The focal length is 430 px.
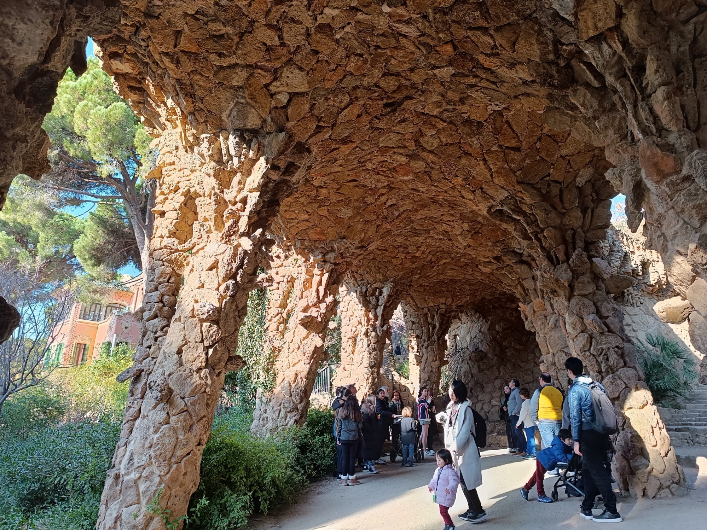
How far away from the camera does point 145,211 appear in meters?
10.6

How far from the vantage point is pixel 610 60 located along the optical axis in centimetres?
262

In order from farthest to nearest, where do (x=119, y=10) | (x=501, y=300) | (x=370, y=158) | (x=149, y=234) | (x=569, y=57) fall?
(x=501, y=300) > (x=149, y=234) > (x=370, y=158) > (x=569, y=57) > (x=119, y=10)

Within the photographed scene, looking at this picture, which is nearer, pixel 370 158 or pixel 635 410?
pixel 635 410

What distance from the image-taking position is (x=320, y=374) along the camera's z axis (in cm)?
1608

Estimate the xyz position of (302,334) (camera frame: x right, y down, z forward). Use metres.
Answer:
(-0.83, 1.12, 6.91)

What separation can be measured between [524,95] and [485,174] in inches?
50.0

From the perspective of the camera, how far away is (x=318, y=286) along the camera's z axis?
7.00m

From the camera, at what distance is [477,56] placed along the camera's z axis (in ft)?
11.4

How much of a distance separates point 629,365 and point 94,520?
199 inches

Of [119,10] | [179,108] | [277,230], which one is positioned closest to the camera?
[119,10]

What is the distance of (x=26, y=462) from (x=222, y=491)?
1878 mm

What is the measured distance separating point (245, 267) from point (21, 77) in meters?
2.48

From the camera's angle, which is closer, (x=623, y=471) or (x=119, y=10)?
(x=119, y=10)

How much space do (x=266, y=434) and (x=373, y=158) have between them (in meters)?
4.25

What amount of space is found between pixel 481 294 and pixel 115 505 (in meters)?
9.88

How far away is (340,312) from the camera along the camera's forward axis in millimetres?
9742

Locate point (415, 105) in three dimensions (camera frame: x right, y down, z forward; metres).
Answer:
(0.62, -1.61, 4.34)

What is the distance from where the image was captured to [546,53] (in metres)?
3.16

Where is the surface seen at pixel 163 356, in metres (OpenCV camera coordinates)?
(-1.51, 0.73, 3.40)

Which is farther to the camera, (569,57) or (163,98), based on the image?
(163,98)

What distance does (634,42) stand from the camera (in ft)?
7.93

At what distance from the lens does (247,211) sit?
379 centimetres
